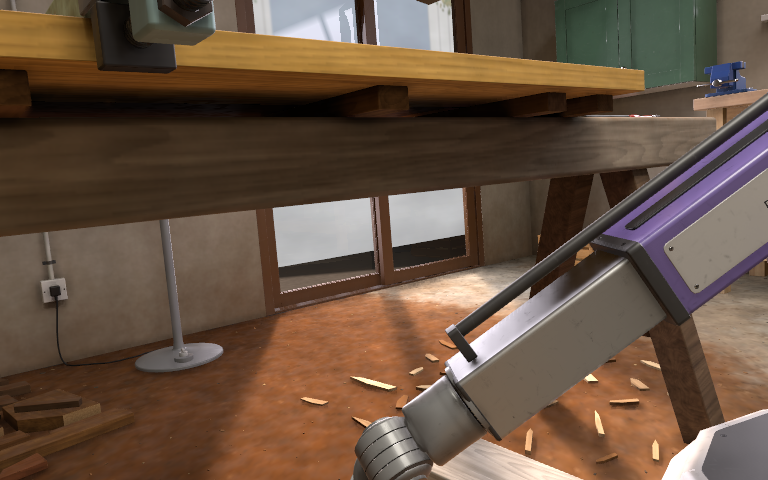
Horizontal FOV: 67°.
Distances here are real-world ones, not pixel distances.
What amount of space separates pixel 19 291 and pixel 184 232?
0.672 meters

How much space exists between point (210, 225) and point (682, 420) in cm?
207.2

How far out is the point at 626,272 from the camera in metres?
0.574

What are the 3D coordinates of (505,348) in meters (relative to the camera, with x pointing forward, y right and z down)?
(0.578, 0.120, 0.107)

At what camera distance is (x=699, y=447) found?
81.0 centimetres

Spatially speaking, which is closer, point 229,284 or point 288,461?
point 288,461

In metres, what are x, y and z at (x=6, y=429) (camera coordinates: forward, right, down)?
(1.703, -1.102, 0.553)

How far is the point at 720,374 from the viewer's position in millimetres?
1706

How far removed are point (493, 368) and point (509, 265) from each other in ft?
10.877

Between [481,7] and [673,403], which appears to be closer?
[673,403]

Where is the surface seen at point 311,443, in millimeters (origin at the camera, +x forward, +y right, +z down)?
(1462, -182, 510)

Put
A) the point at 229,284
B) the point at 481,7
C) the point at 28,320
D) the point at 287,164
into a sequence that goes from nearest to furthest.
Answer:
1. the point at 287,164
2. the point at 28,320
3. the point at 229,284
4. the point at 481,7

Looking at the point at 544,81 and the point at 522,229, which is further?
the point at 522,229

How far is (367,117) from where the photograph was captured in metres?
0.799

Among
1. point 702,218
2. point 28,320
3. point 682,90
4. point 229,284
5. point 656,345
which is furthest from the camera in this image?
point 682,90

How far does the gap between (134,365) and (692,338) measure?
6.269 feet

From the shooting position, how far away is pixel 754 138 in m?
0.595

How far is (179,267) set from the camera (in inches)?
102.88

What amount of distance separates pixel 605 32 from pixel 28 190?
3324mm

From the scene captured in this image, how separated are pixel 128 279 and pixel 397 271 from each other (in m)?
1.494

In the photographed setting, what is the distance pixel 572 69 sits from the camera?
2.894 feet

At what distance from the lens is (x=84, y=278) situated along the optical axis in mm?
2376

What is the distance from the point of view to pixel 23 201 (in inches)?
21.54
